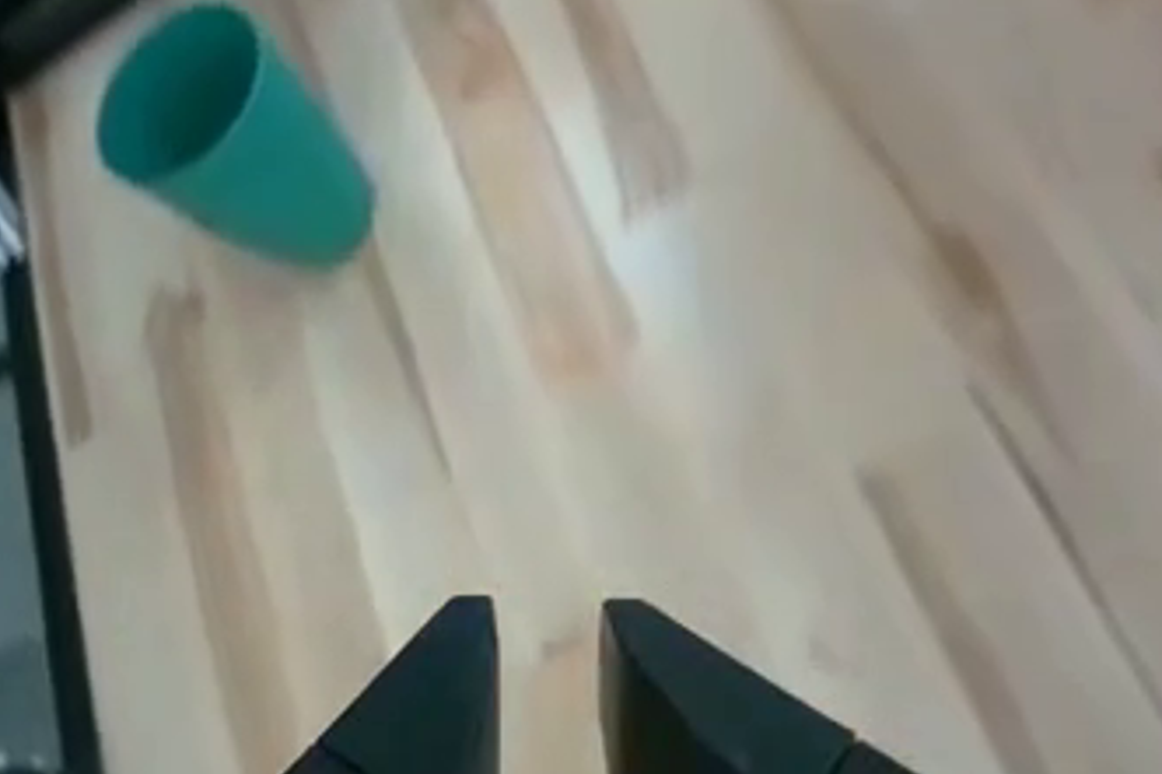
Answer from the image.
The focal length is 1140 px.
| the dark green cup physical width | 6.6 cm |
| object length the dark green cup | 11.3 cm |
